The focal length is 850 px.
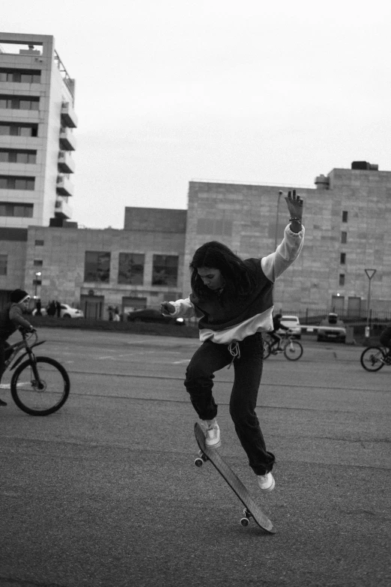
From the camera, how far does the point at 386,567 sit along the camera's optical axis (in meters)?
3.96

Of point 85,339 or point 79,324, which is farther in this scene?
point 79,324

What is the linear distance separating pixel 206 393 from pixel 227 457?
219 cm

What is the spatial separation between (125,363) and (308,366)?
4.92 m

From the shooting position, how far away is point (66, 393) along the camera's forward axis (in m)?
9.54

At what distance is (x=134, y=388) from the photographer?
12.7 m

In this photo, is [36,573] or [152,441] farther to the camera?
[152,441]

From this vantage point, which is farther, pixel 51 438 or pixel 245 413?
pixel 51 438

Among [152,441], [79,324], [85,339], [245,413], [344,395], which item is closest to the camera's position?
[245,413]

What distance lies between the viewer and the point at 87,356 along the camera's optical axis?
69.4 ft

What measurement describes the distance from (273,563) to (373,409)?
7.28m

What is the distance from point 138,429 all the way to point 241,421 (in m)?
3.69

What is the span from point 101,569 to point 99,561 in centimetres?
11

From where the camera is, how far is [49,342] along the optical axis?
90.5ft

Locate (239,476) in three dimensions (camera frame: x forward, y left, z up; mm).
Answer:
(6090, -315, -1312)

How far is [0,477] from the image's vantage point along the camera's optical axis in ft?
19.0

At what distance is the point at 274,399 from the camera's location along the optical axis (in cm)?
1180

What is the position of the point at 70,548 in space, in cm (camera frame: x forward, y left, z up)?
(416, 61, -125)

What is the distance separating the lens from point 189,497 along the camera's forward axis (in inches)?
212

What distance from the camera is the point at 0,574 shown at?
3.74 meters

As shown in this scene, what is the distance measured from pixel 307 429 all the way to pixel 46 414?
9.32 feet

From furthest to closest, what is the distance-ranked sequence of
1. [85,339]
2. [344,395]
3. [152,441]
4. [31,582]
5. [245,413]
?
[85,339], [344,395], [152,441], [245,413], [31,582]

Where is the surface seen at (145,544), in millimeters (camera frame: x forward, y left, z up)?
(4246, 249, -1256)
